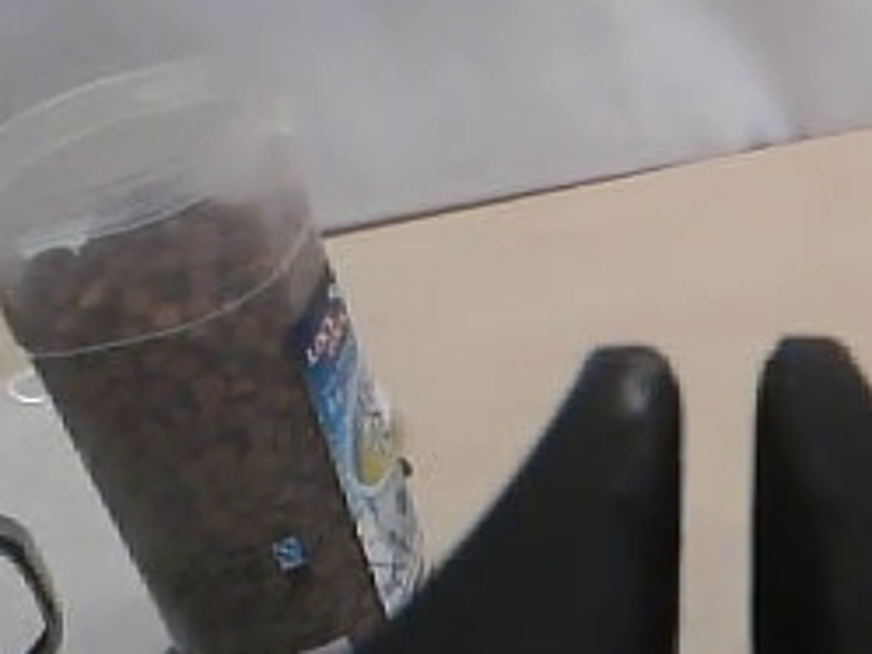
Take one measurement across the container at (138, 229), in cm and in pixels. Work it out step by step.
True size ≈ 7.2 cm
Edge pixels: (79, 448), (345, 306)
Apparent size = √((345 − 79)² + (448 − 306)²) = 302 px
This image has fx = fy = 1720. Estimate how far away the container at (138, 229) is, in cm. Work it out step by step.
Depth = focal length × true size / apparent size = 1720 × 7.2 / 302 = 41.0 cm
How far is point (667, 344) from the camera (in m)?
0.596
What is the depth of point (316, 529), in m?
0.436
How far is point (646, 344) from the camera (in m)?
0.601
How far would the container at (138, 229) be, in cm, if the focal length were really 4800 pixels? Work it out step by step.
Depth = focal length × true size / apparent size = 4800 × 7.2 / 302 = 114.4 cm
